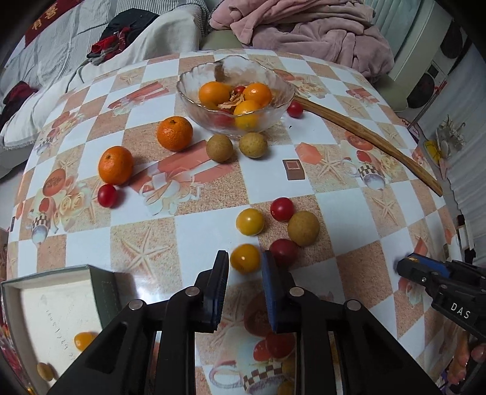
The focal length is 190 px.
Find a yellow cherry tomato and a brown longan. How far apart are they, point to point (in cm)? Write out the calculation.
Yellow cherry tomato: pixel (244, 258), depth ≈ 13.1 cm
Brown longan: pixel (302, 228), depth ≈ 13.5 cm
Offset in the image plane ≈ 4.9 cm
Depth offset = 13.5 - 13.1 = 0.4 cm
Total distance = sqrt(offset in the image plane^2 + depth offset^2) = sqrt(4.9^2 + 0.4^2) = 4.9 cm
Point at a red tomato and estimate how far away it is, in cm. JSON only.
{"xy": [284, 251], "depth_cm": 13.4}
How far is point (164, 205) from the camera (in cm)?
15.5
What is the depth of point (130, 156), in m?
0.150
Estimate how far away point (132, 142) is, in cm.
18.1
